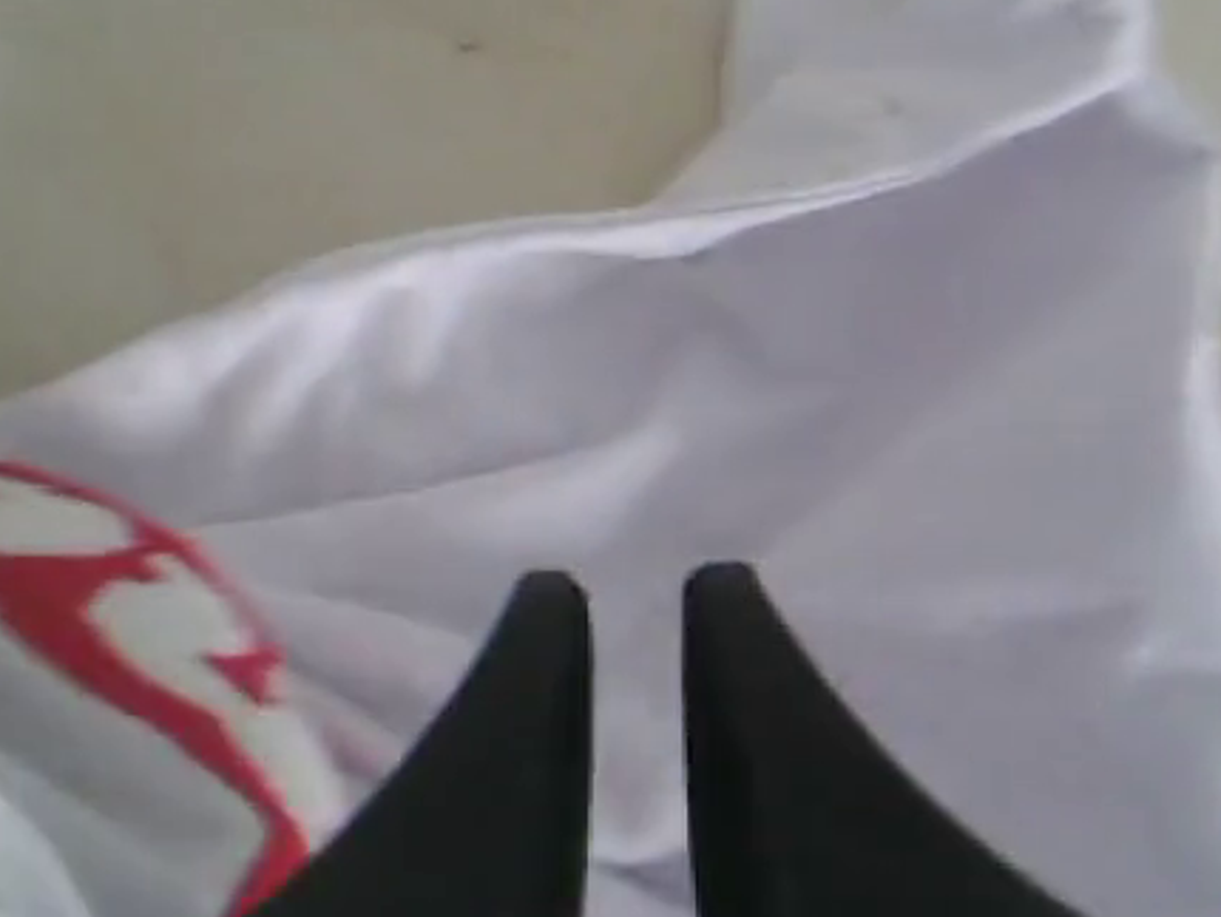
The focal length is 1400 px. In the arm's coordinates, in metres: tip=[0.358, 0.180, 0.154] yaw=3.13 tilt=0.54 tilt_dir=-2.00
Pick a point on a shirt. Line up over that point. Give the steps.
Shirt: pixel (878, 353)
Spot straight below the gripper: (453, 572)
Error right in the picture ~ 0.085 m
Error up in the picture ~ 0.045 m
Picture right, in the arm's axes = (cos(yaw), sin(yaw)) = (cos(3.13), sin(3.13)) = (-1.000, 0.012)
Picture up, in the arm's axes = (-sin(yaw), cos(yaw)) = (-0.012, -1.000)
Move = error right * picture right + error up * picture up = 0.085 * (-1.000, 0.012) + 0.045 * (-0.012, -1.000) = (-0.086, -0.044) m
New position = tip + move = (0.358, 0.180) + (-0.086, -0.044) = (0.272, 0.136) m
Length of the move = sqrt((-0.086)**2 + (-0.044)**2) = 0.097 m
Already lined up (within 0.02 m)? 0.097 >= 0.02, so no
